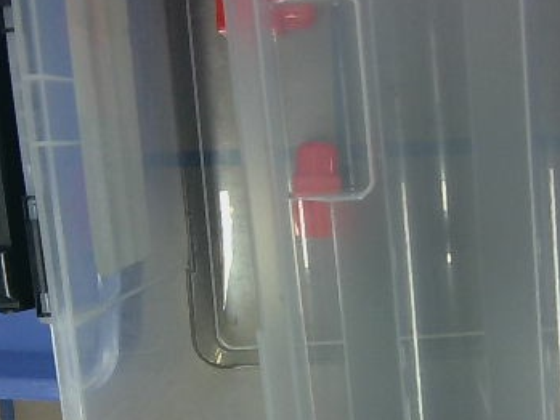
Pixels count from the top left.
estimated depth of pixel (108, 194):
0.371 m.
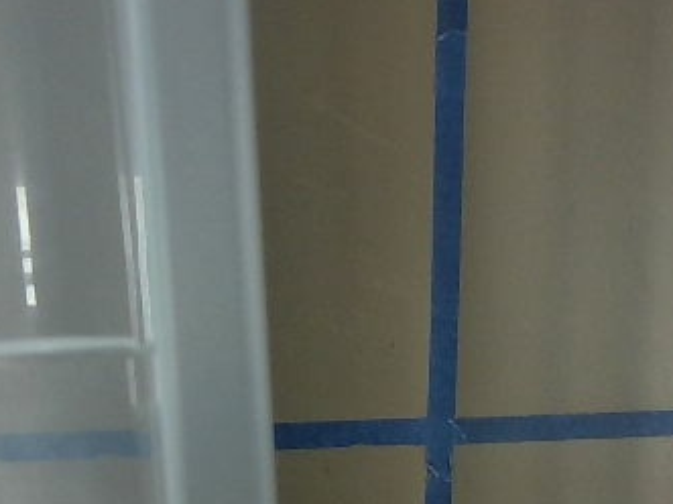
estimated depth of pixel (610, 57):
0.310 m.
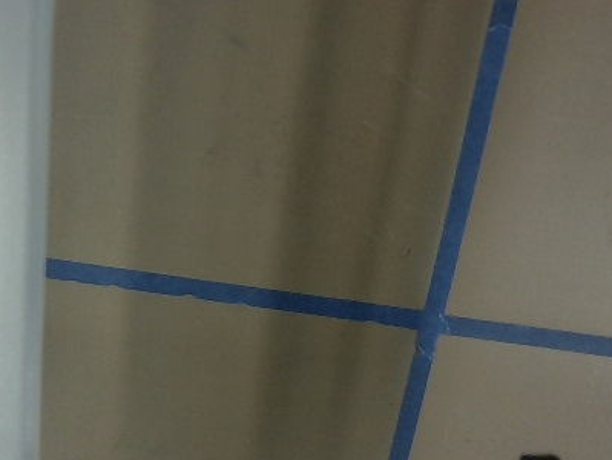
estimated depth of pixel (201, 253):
0.325 m.
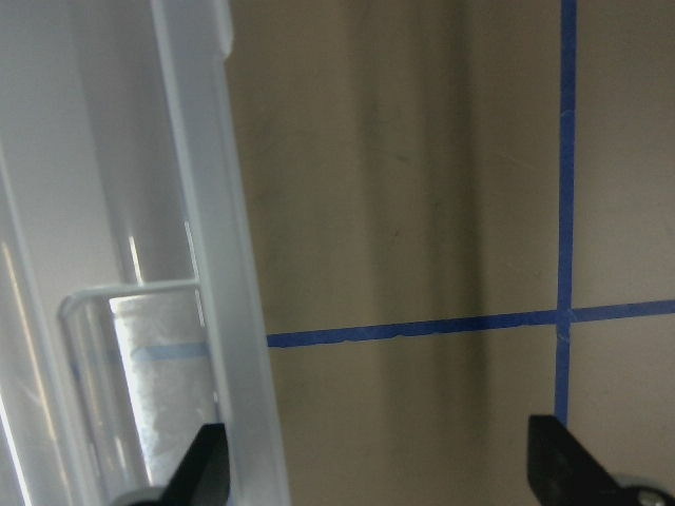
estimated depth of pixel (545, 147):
0.314 m.
